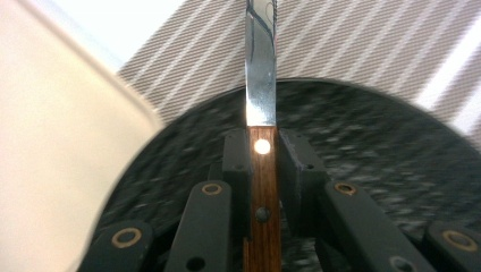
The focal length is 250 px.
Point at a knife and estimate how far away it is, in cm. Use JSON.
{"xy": [262, 243], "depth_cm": 8.6}
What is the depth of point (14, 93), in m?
0.157
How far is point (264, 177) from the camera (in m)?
0.091
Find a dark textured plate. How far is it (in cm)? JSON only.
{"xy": [388, 150], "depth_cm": 12.0}
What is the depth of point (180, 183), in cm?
12.5
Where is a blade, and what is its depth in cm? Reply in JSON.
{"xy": [262, 83], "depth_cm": 9.6}
